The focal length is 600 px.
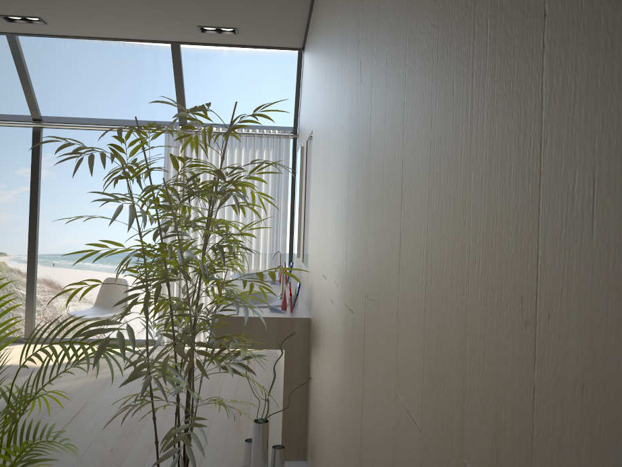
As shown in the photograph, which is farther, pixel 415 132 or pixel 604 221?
pixel 415 132

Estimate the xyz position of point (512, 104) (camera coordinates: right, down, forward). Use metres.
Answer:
(0.20, -0.13, 0.57)

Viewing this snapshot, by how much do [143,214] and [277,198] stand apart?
3884 millimetres

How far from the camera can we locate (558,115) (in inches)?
18.9

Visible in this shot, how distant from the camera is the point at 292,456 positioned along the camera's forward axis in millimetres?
3300

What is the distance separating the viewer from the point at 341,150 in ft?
6.59

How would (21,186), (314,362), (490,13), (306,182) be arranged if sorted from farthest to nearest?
(21,186)
(306,182)
(314,362)
(490,13)

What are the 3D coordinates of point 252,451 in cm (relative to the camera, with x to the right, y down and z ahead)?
(-29, 109, 305)

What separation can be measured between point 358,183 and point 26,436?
1.57m

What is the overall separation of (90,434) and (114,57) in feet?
44.9

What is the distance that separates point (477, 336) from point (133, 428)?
3.46 m

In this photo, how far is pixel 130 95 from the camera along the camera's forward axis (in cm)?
1552

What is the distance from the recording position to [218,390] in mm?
4491

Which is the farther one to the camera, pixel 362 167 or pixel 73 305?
pixel 73 305

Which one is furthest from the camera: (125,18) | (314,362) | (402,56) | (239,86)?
(239,86)

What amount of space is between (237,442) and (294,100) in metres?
13.1

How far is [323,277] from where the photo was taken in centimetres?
258

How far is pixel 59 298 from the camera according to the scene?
15254mm

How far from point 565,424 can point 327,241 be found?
196 centimetres

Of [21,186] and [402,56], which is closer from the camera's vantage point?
[402,56]

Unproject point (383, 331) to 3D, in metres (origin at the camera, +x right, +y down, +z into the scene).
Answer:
(0.14, 0.19, 1.20)

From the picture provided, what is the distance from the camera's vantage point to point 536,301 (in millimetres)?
516

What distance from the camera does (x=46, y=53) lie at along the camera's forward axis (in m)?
14.7
